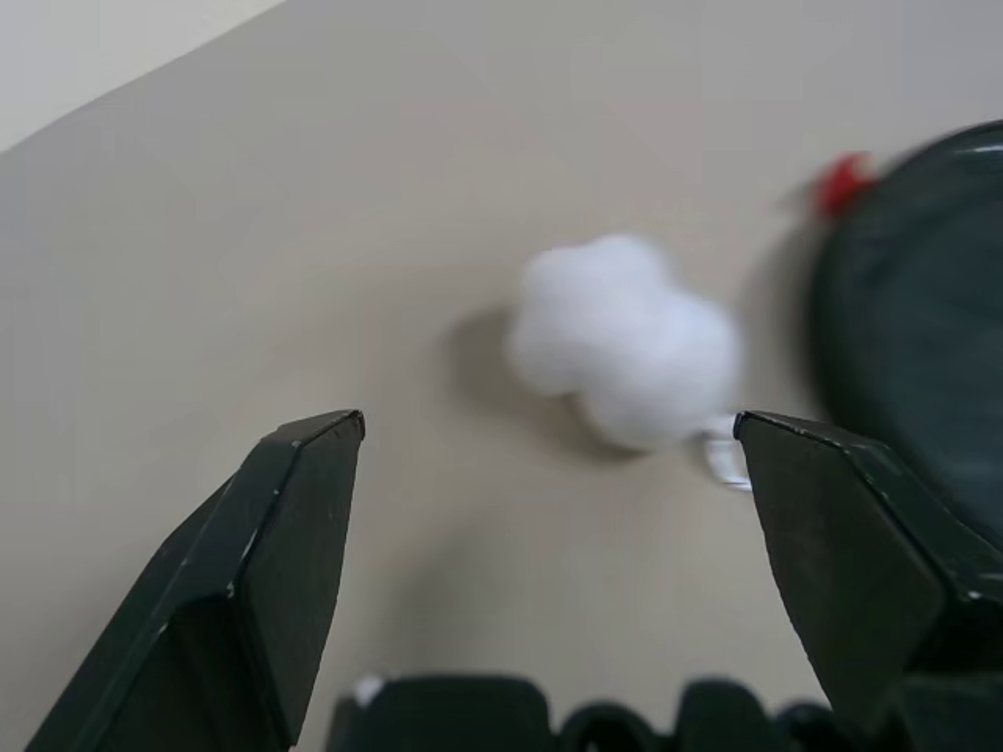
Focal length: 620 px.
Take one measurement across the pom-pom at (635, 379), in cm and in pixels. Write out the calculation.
Physical size ≈ 4.7 cm
Edge pixels: (598, 434), (695, 294)
Size in the image = √((695 - 598)² + (434 - 294)²) = 170 px
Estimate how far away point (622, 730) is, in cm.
6.1
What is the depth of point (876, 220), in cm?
19.2
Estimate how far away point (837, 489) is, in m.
0.075
